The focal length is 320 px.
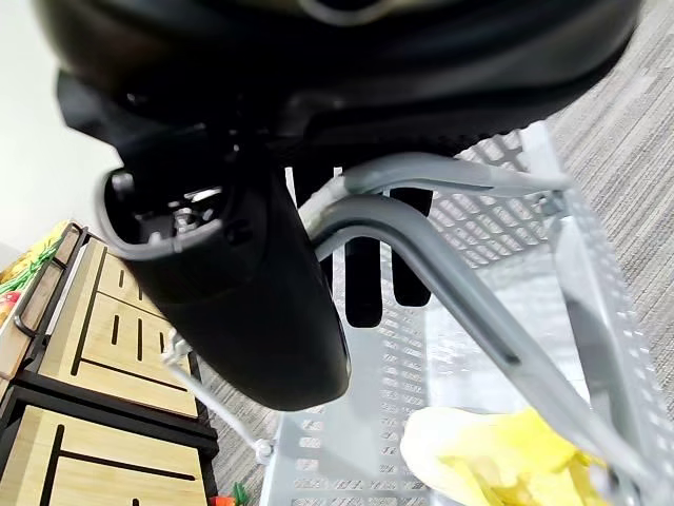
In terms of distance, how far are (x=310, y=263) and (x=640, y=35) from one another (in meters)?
1.323

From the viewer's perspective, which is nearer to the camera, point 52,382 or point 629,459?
point 629,459

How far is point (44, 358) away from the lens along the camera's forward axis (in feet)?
2.875

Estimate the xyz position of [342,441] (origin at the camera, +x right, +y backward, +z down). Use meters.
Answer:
(0.006, -0.275, 0.154)

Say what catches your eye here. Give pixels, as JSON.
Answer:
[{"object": "basket", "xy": [347, 443]}]

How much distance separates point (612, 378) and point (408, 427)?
0.611ft

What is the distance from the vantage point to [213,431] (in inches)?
43.98

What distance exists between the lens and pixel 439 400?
0.339 meters

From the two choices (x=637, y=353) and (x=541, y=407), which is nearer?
(x=541, y=407)

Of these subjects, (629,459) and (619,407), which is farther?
(619,407)

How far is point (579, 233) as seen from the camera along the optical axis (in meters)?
0.177

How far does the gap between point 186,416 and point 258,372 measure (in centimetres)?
123.5

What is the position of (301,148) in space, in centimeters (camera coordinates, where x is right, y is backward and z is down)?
(-0.7, -6.2, -2.3)

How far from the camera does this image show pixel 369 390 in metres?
0.314

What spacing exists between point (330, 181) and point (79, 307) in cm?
148.9

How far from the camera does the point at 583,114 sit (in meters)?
0.842

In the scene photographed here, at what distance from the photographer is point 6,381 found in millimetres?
743

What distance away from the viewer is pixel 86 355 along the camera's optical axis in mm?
1009
